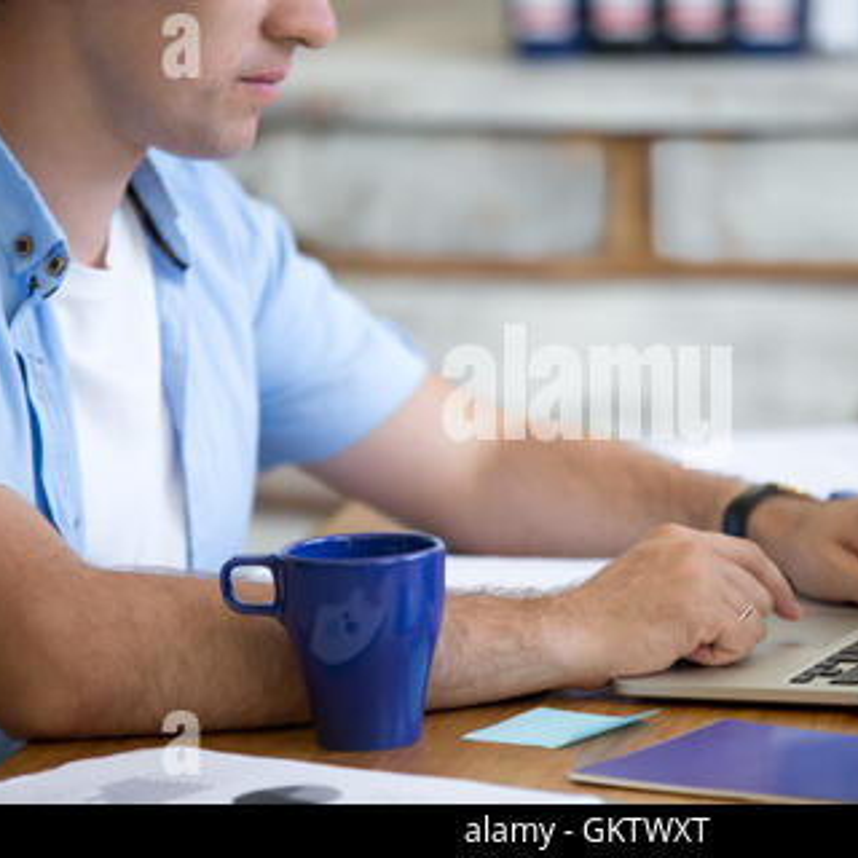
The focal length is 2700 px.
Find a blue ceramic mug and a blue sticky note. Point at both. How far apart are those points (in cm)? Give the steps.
Blue ceramic mug: pixel (357, 628), depth ~ 122.1 cm
Blue sticky note: pixel (550, 727), depth ~ 127.3 cm
Gap in the image plane ~ 10.0 cm
Depth gap = 127.3 - 122.1 = 5.2 cm
Total distance = sqrt(gap in the image plane**2 + depth gap**2) = sqrt(10.0**2 + 5.2**2) = 11.3 cm
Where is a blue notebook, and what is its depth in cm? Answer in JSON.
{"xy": [813, 768], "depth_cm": 119.2}
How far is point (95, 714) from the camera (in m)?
1.270
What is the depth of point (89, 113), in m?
1.582
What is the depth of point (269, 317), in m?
1.808
